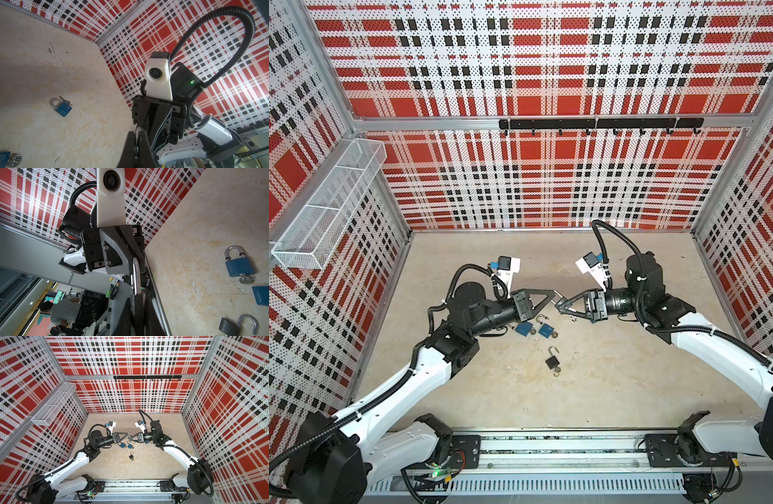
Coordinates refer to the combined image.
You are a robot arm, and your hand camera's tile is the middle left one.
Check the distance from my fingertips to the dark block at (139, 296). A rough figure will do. 3 centimeters, roughly.
